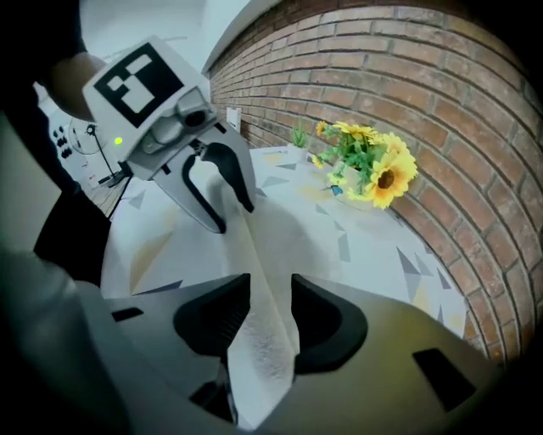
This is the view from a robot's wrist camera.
From the lens, the surface at column 284, row 150 is about 455 millimeters away.
The surface at column 250, row 129 is at a depth of 781 millimeters.
From where the picture was taken, the surface at column 280, row 127 is about 535 millimeters away.
The direct distance between the surface at column 279, row 313 and the surface at column 177, row 286 works out to 125 millimeters.
From the lens, the surface at column 177, row 286 is about 123 millimeters away.
In this image, the depth of the surface at column 279, row 313 is roughly 122 millimeters.
